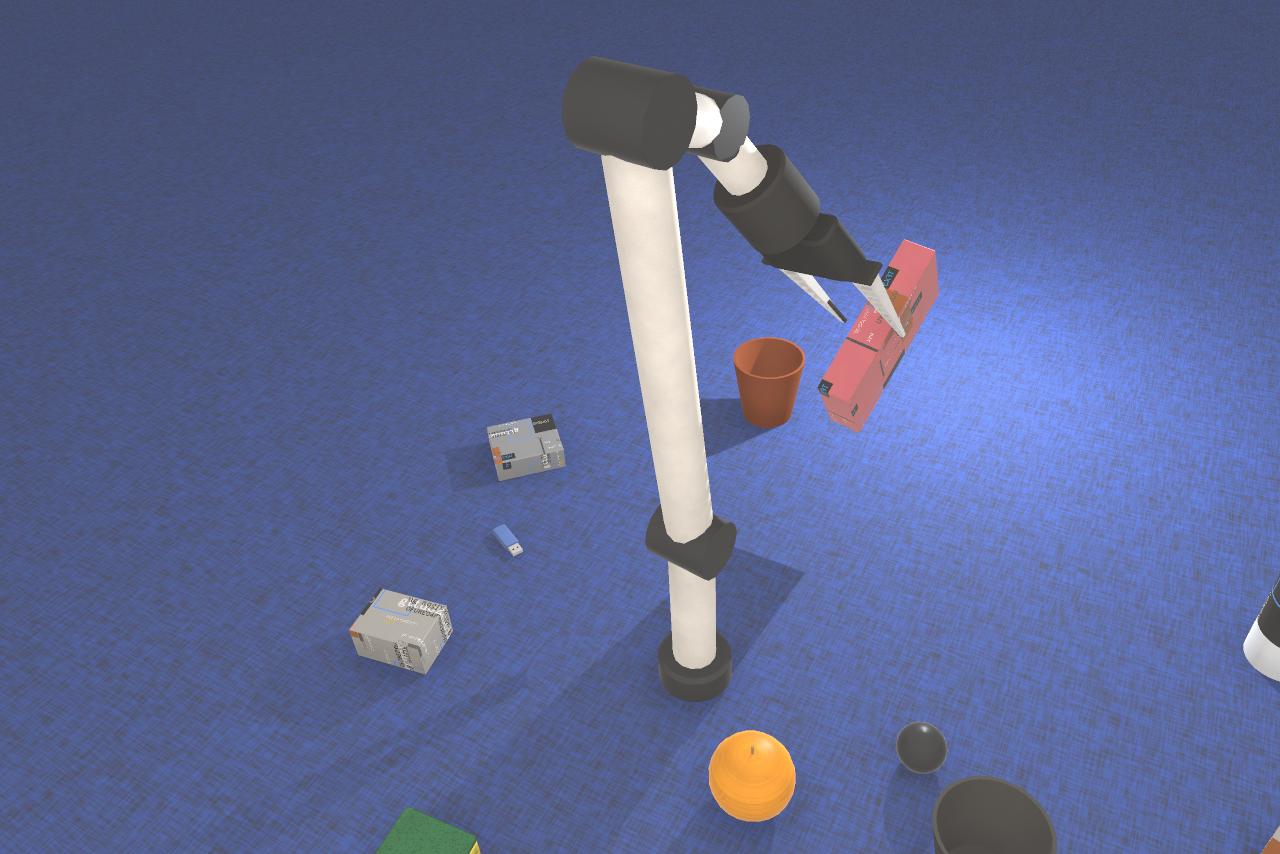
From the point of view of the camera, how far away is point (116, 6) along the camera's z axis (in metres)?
2.844

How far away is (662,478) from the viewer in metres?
0.765

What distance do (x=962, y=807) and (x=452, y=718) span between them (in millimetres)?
457

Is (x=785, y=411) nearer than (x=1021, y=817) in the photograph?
No

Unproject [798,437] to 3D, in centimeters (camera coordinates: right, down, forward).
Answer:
(19.5, 1.3, 122.0)

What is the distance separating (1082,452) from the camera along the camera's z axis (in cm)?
117.1

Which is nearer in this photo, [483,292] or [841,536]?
[841,536]

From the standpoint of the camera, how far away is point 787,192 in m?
0.835

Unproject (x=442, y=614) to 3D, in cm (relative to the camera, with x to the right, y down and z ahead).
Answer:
(-19.6, 18.6, 98.5)

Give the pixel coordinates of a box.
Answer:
(401, 630)

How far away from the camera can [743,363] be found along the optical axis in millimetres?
1240

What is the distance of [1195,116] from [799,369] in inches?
47.91

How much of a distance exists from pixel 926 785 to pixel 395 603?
52.7 cm

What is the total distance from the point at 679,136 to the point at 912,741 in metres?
0.557

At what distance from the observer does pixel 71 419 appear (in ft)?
4.363

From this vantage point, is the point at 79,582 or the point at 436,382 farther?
the point at 436,382

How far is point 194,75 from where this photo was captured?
2356mm

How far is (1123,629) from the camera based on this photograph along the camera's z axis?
97.1cm
